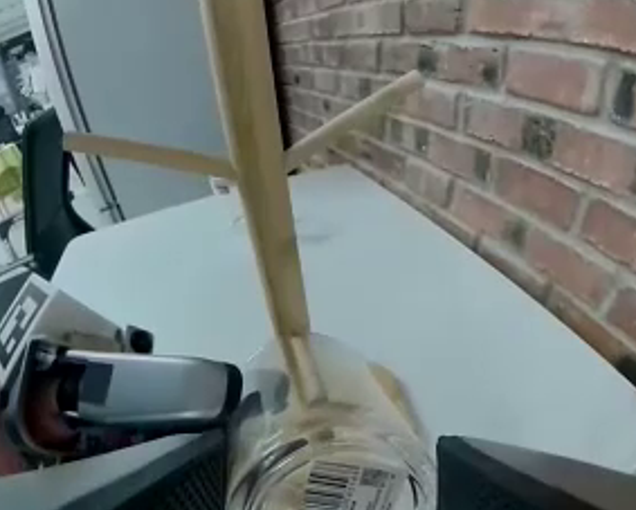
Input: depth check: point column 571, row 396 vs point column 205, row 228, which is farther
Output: I'd go with point column 205, row 228.
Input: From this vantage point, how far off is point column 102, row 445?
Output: Roughly 15.9 cm from the viewpoint.
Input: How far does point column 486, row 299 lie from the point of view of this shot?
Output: 36.2 cm.
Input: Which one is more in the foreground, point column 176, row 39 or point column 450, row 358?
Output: Closer: point column 450, row 358
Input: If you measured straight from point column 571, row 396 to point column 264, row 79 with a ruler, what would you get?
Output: That's roughly 34.0 cm.
